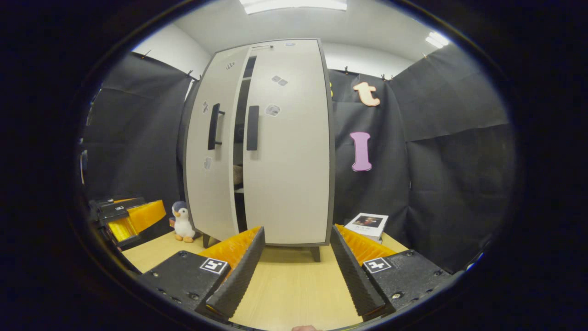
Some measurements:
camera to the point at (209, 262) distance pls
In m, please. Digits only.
0.063
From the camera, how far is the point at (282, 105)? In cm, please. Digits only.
39.8
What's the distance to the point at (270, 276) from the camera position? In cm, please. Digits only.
34.8
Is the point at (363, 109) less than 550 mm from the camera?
no
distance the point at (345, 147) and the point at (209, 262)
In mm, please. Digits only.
955
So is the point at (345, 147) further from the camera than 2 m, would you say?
no
